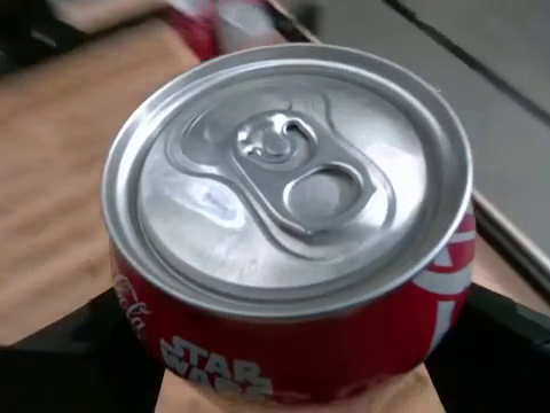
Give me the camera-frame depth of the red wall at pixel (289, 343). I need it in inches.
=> 2.3 inches
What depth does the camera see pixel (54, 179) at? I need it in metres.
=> 0.270 metres
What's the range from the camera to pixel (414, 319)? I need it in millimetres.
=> 62 millimetres
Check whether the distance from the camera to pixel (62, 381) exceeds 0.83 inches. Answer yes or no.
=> yes
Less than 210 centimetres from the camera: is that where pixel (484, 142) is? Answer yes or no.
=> yes
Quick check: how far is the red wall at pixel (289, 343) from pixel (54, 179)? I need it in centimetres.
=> 27.4 centimetres
